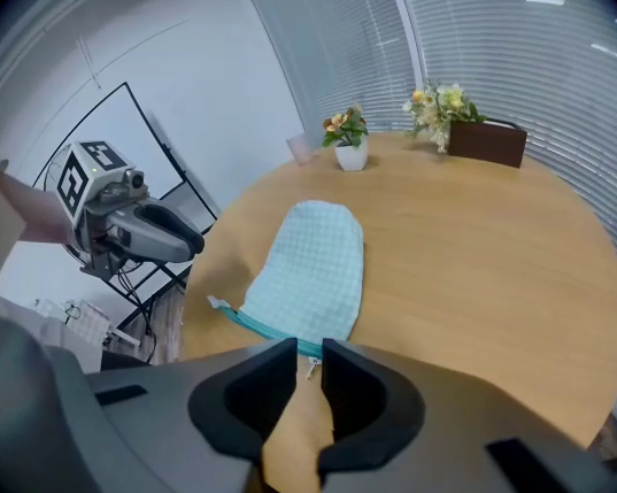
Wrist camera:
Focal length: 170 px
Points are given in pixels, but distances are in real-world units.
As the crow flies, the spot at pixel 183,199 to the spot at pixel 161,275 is 96.8 cm.
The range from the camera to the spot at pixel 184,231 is 19.3 cm.
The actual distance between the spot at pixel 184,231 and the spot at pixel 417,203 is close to 36.2 cm.
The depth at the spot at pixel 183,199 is 141.3 cm.
